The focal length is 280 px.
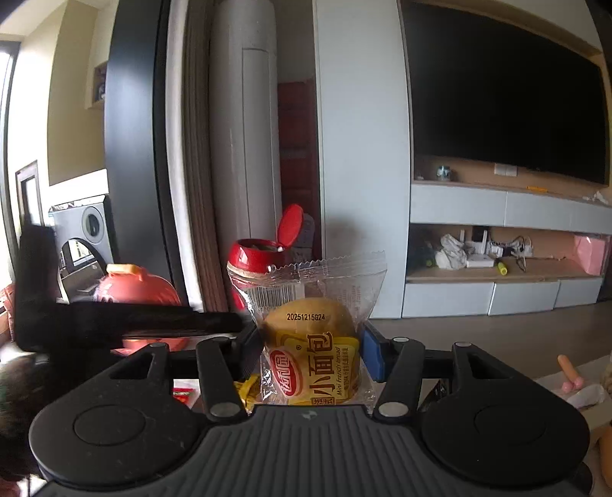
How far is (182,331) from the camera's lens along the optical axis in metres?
0.158

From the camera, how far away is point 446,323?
4.839 ft

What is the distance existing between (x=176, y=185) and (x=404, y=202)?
1.059 m

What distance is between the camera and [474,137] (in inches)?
49.59

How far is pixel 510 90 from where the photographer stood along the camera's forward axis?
111.1cm

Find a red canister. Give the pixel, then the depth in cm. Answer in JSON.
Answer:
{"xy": [254, 260], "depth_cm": 107.3}

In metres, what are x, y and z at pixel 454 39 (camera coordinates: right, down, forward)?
(0.784, -1.190, 1.048)

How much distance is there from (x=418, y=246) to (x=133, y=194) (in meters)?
1.495

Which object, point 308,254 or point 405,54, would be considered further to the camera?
point 308,254

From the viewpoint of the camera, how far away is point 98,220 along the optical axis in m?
1.085

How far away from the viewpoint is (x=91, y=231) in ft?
3.631

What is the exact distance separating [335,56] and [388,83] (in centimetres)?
29.8

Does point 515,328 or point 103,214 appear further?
point 515,328

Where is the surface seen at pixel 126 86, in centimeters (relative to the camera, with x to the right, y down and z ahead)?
(-80.9, -76.0, 88.8)

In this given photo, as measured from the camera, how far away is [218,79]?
108.2 cm

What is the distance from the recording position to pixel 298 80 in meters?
1.470

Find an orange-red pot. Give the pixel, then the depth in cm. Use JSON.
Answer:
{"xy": [137, 286], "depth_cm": 44.8}

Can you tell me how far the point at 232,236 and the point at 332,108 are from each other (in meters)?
0.791

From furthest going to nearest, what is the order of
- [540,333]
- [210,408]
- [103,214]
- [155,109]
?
[540,333] → [103,214] → [155,109] → [210,408]
